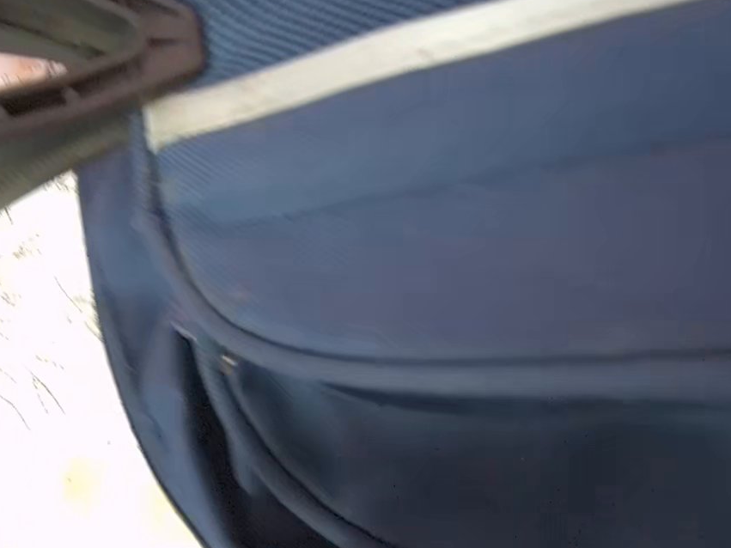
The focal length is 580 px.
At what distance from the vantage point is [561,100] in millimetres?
110

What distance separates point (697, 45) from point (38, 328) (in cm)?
23.1

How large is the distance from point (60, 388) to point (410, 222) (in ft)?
0.598

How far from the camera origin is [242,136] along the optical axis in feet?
0.381

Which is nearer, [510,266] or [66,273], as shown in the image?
[510,266]

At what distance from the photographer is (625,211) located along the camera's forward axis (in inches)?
4.29

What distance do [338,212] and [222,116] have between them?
3.0 centimetres

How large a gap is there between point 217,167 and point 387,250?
0.037 metres

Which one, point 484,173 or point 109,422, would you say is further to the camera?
point 109,422

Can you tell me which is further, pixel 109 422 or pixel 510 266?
pixel 109 422

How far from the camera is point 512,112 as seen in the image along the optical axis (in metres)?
0.111

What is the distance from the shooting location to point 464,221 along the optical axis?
11.2 cm

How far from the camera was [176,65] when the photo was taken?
11.3 centimetres

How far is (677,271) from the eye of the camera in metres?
0.107

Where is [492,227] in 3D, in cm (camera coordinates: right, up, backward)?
(1.9, 0.7, -11.2)

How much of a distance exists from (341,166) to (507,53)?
0.101ft

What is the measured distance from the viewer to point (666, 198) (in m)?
0.109

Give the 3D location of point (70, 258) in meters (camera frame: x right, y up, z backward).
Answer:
(-0.130, 0.007, -0.234)

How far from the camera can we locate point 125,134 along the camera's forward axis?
4.56 inches

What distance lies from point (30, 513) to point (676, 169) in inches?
9.37

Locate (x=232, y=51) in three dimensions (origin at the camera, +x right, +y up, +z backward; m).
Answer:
(-0.027, 0.043, -0.118)
